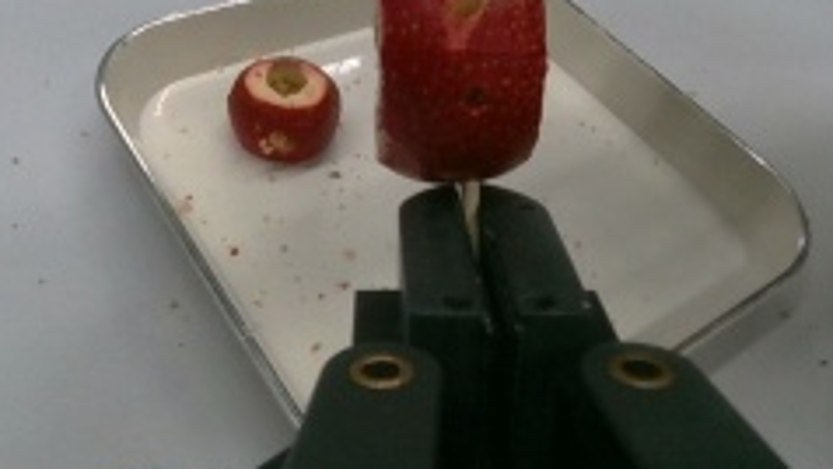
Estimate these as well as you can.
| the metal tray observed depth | 21.3 cm |
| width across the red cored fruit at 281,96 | 2.8 cm |
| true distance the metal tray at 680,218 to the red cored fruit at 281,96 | 11.6 cm |
